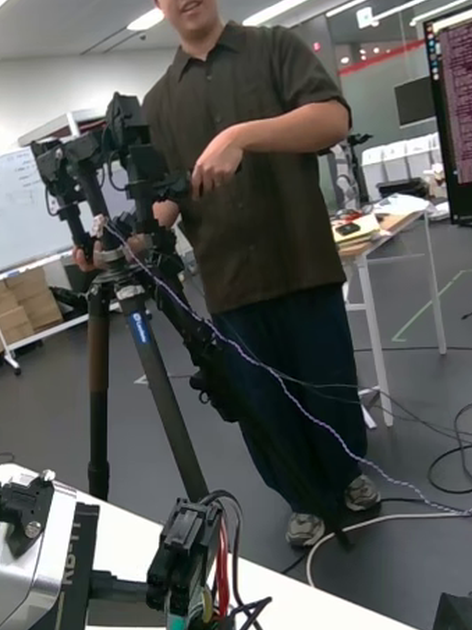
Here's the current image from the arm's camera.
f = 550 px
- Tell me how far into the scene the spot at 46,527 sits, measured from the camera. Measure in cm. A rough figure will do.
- 17 cm.
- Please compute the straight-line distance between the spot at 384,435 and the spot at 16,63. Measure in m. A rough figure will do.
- It's about 4.77 m.
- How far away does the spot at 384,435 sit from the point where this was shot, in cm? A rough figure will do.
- About 203 cm.
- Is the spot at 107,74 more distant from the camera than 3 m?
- Yep
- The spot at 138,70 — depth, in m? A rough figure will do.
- Its depth is about 5.81 m.
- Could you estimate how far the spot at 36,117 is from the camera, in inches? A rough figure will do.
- It's roughly 201 in from the lens.
